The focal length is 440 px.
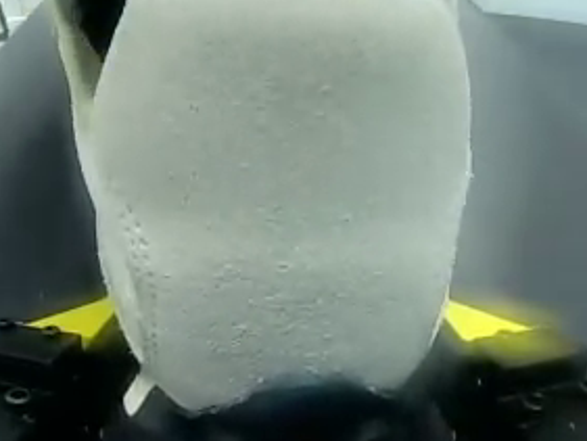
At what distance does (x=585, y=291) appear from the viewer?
5.64 inches

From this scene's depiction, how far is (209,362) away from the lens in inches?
3.08

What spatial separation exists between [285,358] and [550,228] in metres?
0.14

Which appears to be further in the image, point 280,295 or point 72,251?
point 72,251

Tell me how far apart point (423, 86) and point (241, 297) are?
0.142 ft

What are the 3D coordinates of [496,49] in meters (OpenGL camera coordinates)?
(0.136, 0.108, -0.254)

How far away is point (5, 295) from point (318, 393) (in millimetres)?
122

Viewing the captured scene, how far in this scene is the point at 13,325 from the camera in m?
0.07

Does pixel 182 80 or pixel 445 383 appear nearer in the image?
pixel 182 80

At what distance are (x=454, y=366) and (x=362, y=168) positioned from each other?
0.05m

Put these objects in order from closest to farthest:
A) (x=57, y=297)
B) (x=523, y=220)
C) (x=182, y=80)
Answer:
(x=182, y=80)
(x=57, y=297)
(x=523, y=220)

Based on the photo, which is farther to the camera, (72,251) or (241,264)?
(72,251)

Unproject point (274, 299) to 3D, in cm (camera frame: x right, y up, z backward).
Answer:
(-0.3, -1.3, -7.2)

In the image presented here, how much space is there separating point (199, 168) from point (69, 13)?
0.08 metres

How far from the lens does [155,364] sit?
80 millimetres

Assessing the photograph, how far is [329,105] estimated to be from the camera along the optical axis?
5.8 centimetres

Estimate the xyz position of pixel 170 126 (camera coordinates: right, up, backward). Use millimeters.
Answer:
(-18, 13, -60)

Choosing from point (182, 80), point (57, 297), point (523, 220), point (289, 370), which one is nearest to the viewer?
point (182, 80)

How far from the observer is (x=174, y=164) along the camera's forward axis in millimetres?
62

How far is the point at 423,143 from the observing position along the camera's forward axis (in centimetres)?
6.3

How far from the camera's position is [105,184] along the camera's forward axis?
6.6cm

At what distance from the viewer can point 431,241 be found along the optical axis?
0.231 feet
